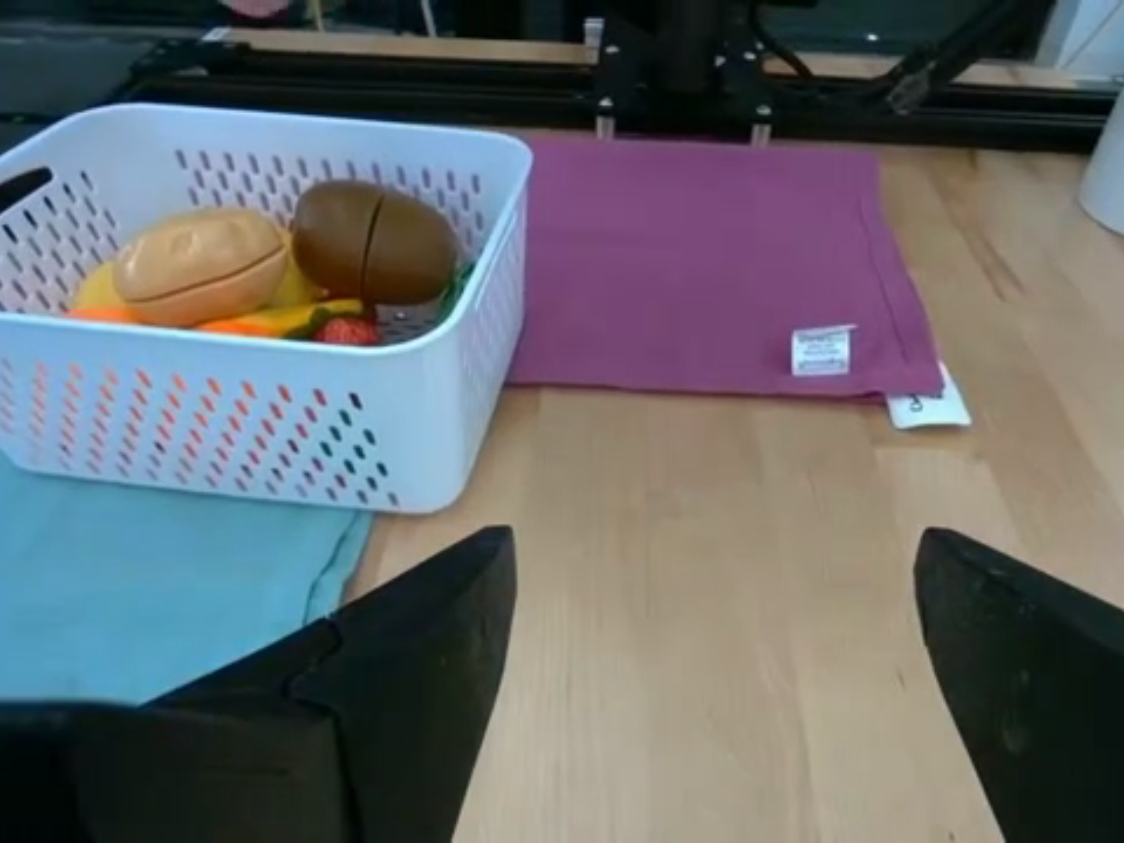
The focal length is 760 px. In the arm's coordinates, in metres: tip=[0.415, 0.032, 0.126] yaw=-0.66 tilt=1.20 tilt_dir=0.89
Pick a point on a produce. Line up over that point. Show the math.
Produce: pixel (270, 258)
Where the gripper would land: below the picture
Gap right in the picture ≈ -0.149 m
Gap up in the picture ≈ 0.184 m
Picture right, in the arm's axes = (cos(yaw), sin(yaw)) = (cos(-0.66), sin(-0.66)) = (0.790, -0.613)
Picture up, in the arm's axes = (-sin(yaw), cos(yaw)) = (0.613, 0.790)
Move = gap right × picture right + gap up × picture up = -0.149 × (0.790, -0.613) + 0.184 × (0.613, 0.790) = (-0.005, 0.237) m
Goal = tip + move = (0.415, 0.032) + (-0.005, 0.237) = (0.410, 0.269) m
Distance to move = √((-0.005)² + 0.237²) = 0.237 m
Already lined up (within 0.02 m)? 0.237 ≥ 0.02, so no
